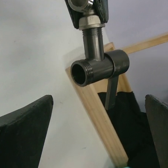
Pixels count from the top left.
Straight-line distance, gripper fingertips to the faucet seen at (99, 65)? Around 3.1 centimeters to the faucet seen at (99, 65).
